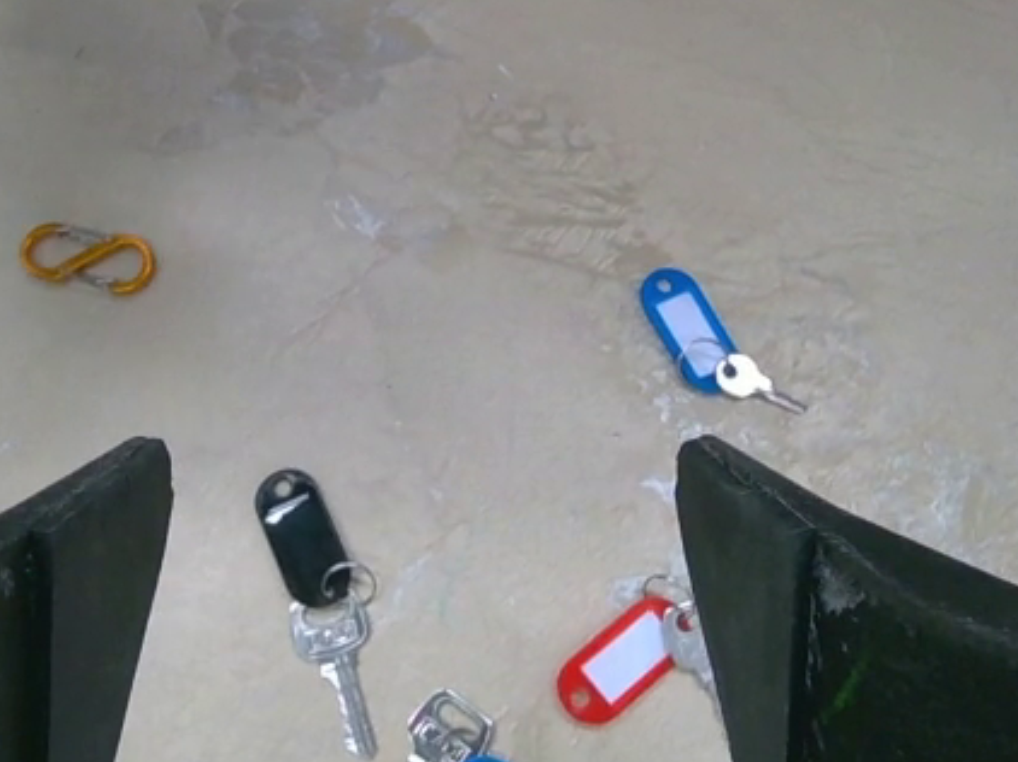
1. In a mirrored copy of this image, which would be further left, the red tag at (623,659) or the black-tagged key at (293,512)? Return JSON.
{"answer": "the red tag"}
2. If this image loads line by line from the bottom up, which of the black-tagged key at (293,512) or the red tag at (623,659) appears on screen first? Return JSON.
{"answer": "the red tag"}
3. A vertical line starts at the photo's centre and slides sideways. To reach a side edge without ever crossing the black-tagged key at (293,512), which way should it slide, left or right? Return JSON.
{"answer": "right"}
